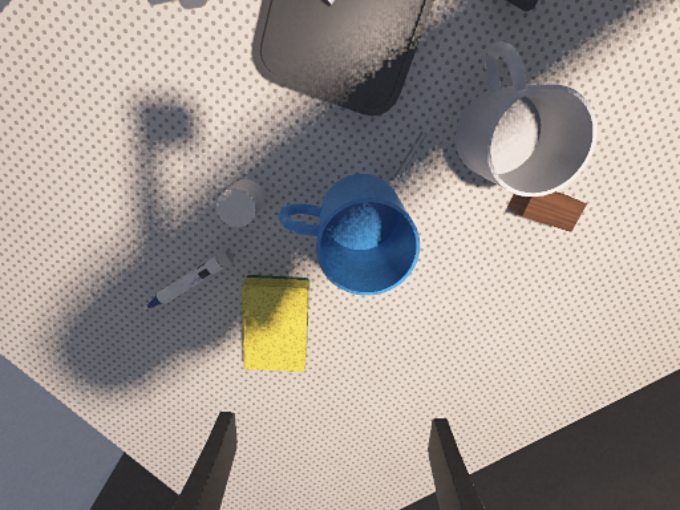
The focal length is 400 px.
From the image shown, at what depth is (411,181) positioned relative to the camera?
0.40 meters

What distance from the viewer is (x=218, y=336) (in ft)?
1.52

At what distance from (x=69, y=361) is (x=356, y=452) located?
14.72 inches

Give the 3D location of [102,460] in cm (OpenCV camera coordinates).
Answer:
(-104.0, 90.0, 175.4)

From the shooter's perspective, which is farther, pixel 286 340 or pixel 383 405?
pixel 383 405

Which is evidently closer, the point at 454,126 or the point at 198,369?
the point at 454,126

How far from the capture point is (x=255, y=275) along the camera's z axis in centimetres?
43.4

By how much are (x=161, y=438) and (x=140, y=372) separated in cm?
10.6

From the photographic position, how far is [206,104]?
1.220 ft

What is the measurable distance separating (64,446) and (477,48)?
84.53 inches

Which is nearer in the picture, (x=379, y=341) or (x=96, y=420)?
(x=379, y=341)

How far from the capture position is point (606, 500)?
20.52 inches

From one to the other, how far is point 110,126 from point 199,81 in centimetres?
9.7

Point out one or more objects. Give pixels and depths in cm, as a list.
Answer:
- marker [191,279]: 42.1 cm
- sponge [275,323]: 42.5 cm
- tray [340,48]: 35.3 cm
- cylinder [241,203]: 36.1 cm
- block [549,209]: 37.5 cm
- mug [360,235]: 41.6 cm

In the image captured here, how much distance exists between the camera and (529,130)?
0.38m

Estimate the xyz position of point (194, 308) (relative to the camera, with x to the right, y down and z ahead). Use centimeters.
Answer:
(-16.4, 6.1, 45.1)

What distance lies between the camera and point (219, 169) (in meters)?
0.39

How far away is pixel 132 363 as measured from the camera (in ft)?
1.57
